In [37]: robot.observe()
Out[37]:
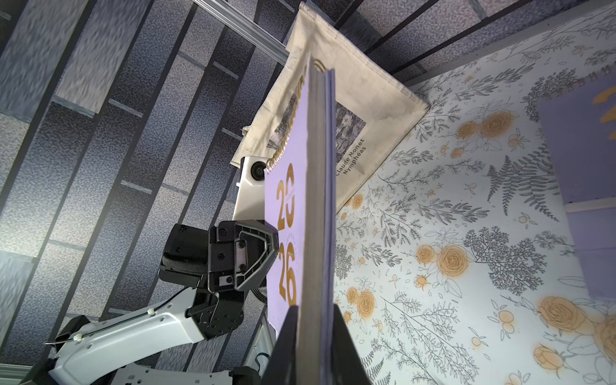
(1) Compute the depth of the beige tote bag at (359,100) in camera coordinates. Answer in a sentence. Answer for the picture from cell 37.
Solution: The beige tote bag at (359,100) has a depth from the camera of 454 millimetres.
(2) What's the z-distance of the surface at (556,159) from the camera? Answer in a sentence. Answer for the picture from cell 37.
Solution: The distance from the camera to the surface at (556,159) is 237 millimetres.
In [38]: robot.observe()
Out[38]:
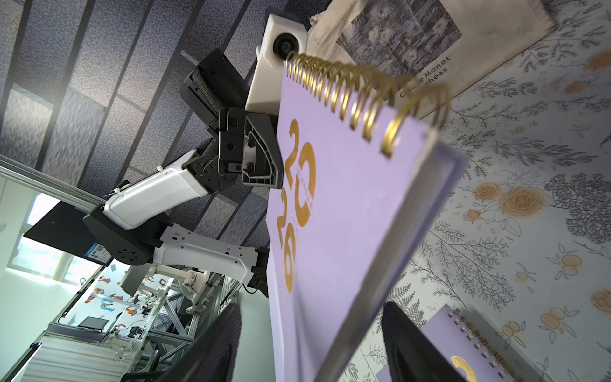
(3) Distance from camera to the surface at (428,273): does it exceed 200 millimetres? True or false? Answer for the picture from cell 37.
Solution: True.
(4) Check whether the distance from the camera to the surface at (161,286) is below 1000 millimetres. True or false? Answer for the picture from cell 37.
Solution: True.
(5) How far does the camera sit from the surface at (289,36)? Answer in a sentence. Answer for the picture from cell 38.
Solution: The camera sees the surface at (289,36) at a depth of 177 millimetres.
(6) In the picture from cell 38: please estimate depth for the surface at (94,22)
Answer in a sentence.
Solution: Relative to the camera, the surface at (94,22) sits at a depth of 497 millimetres.
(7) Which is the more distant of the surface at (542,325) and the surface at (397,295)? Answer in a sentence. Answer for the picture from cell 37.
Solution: Between the surface at (542,325) and the surface at (397,295), the object deeper in the scene is the surface at (397,295).
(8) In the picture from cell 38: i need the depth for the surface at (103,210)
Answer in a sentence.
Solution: In camera coordinates, the surface at (103,210) has a depth of 350 millimetres.
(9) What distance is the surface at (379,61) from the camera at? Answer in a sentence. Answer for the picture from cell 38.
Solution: In camera coordinates, the surface at (379,61) has a depth of 447 millimetres.
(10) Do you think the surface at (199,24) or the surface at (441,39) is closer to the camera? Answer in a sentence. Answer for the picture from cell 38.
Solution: Of the surface at (199,24) and the surface at (441,39), nearest the camera position is the surface at (441,39).
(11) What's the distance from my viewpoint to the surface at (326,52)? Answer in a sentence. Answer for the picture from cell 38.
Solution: The surface at (326,52) sits 458 millimetres from the camera.
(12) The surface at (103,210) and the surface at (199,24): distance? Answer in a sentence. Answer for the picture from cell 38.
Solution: The distance from the surface at (103,210) to the surface at (199,24) is 467 millimetres.
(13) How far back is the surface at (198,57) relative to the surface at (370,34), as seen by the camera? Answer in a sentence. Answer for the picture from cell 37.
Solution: Along the optical axis, the surface at (198,57) is offset behind the surface at (370,34) by 100 millimetres.
